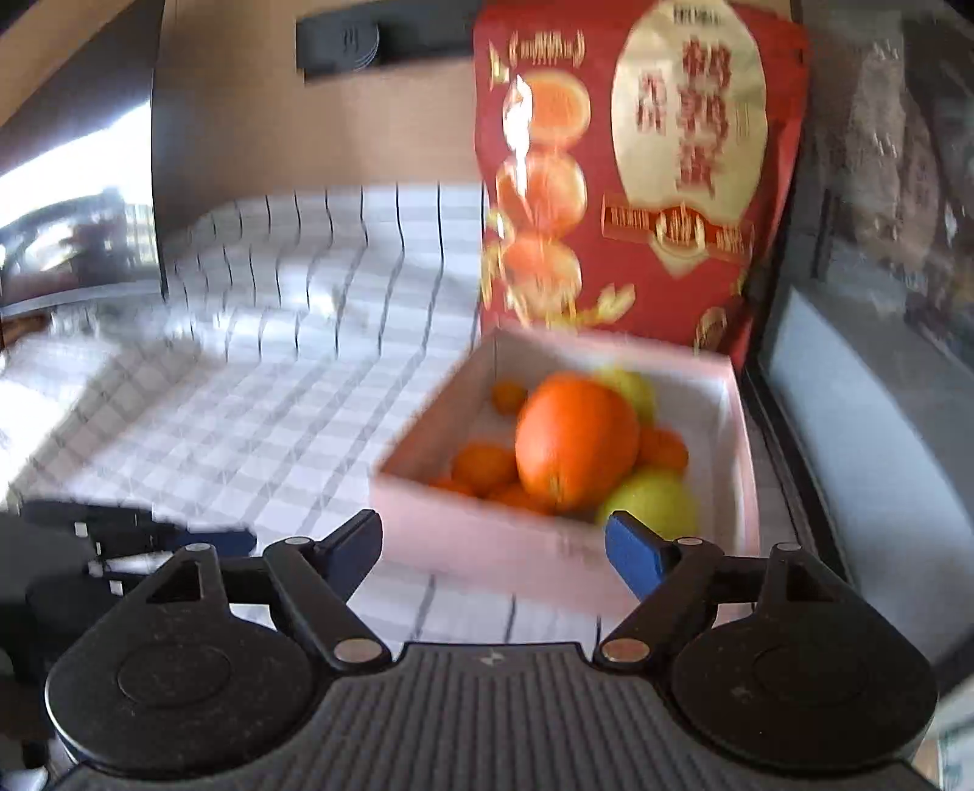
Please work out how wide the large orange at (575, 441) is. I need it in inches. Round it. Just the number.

3

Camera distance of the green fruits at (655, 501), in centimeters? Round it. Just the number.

22

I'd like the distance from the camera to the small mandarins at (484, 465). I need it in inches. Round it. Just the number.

11

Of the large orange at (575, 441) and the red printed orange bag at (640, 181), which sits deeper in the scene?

red printed orange bag

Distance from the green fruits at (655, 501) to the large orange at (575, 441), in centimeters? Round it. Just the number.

5

